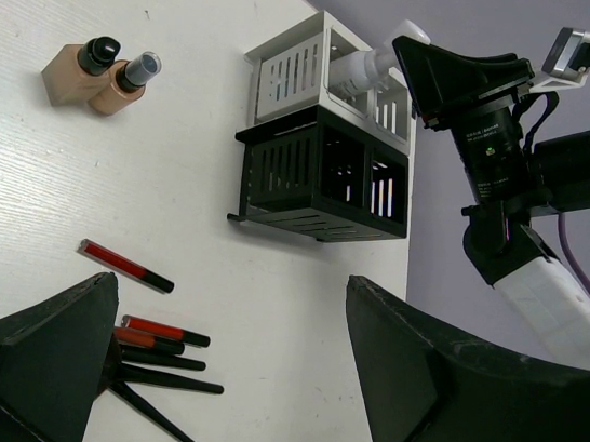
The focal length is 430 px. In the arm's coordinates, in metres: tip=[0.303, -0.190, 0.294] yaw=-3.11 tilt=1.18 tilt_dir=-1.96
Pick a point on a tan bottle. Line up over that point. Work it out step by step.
Tan bottle: pixel (76, 75)
Spot straight below the gripper: (5, 285)
Error right in the image ≈ 0.022 m
Error up in the image ≈ 0.164 m
Image right, in the arm's axes = (cos(yaw), sin(yaw)) = (cos(-3.11), sin(-3.11)) = (-1.000, -0.032)
Image up, in the arm's axes = (-sin(yaw), cos(yaw)) = (0.032, -1.000)
Move = error right × image right + error up × image up = 0.022 × (-1.000, -0.032) + 0.164 × (0.032, -1.000) = (-0.017, -0.165) m
New position = tip + move = (0.303, -0.190) + (-0.017, -0.165) = (0.286, -0.355) m
Length of the move = √((-0.017)² + (-0.165)²) = 0.166 m
Already lined up (within 0.02 m)? 0.166 ≥ 0.02, so no
